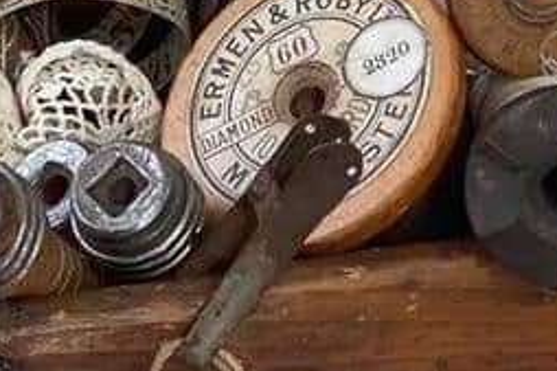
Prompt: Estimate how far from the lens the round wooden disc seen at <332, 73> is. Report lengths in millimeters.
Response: 833 millimeters.

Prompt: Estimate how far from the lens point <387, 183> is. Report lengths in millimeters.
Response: 811 millimeters.

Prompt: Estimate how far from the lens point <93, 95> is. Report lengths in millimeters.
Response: 847 millimeters.

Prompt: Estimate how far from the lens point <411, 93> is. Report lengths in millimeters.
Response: 817 millimeters.

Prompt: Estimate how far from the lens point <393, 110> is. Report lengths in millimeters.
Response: 818 millimeters.

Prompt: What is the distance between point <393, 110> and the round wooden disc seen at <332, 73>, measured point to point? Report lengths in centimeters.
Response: 2.4 centimeters.

